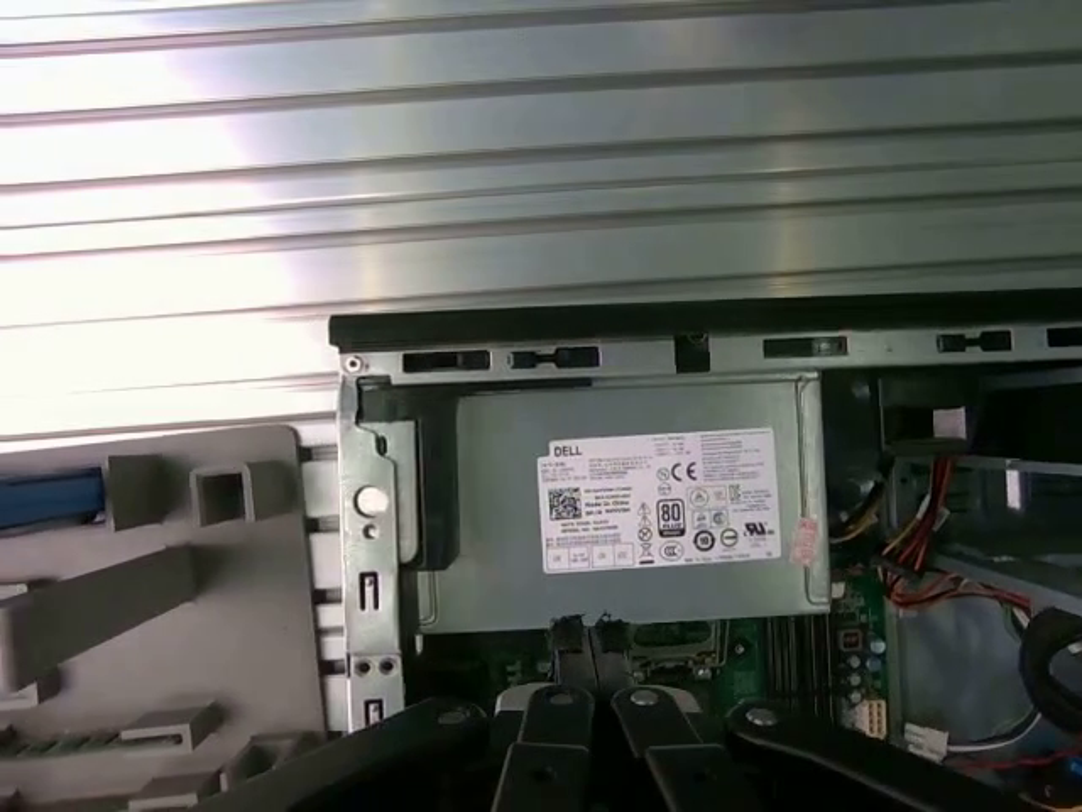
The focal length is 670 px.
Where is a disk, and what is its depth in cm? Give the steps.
Position in the image: (48, 499)
Edges: (48, 476), (54, 523)
Apparent size = sqrt((54 - 48)**2 + (523 - 476)**2) = 47 px
Real size ~ 2.1 cm
Distance = focal length * real size / apparent size = 670 * 2.1 / 47 = 29.9 cm
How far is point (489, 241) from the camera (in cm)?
37.5
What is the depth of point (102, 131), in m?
0.373
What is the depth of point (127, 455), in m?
0.339
